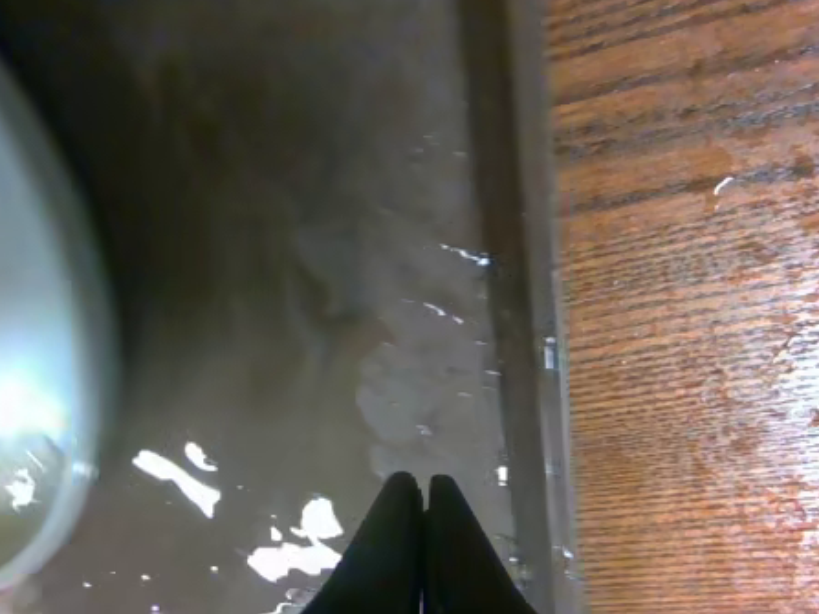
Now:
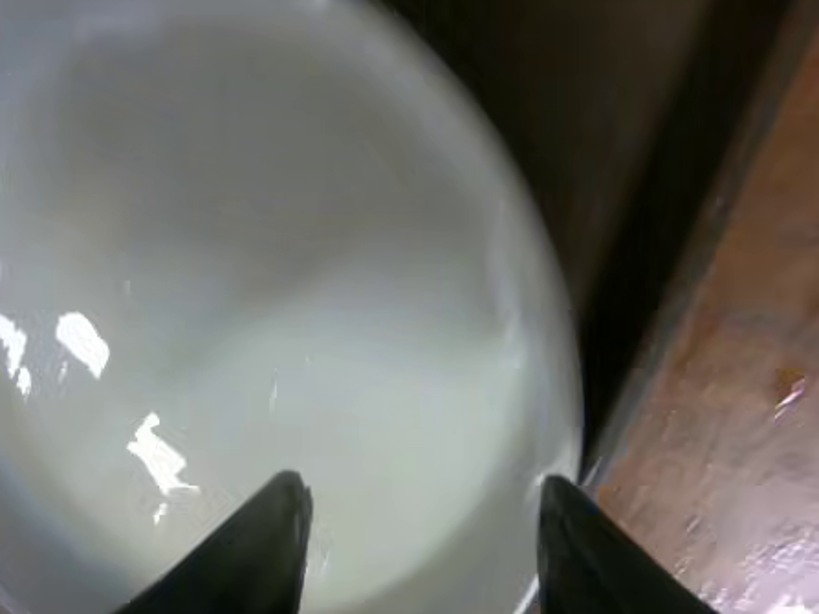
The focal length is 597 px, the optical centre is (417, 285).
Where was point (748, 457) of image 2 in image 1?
[708, 285]
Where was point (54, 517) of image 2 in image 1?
out of view
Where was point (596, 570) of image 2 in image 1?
on the gripper
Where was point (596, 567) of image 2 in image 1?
on the gripper
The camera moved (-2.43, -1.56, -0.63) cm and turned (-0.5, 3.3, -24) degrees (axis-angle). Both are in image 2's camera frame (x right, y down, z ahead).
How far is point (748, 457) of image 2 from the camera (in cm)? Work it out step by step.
Match in image 1: (708, 285)
Lens distortion: small
With the camera's turn undone = (708, 285) rotated by (0.5, -3.3, 24) degrees = (644, 388)
Disparity in x = 644 - 748 = -104 px
Pixels from centre = 644 - 417 = 227 px
Depth = (focal length · move right - pixels from centre · move ahead) / disparity = (597 · (-2.43) - 227 · (-0.63)) / (-104) = (-1450.71 - (-143.01)) / (-104) = -1307.7 / (-104) = 12.6 cm
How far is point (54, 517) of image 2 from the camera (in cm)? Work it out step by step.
Match in image 1: out of view, so can't triangulate
Estimated depth ≈ 17.8 cm
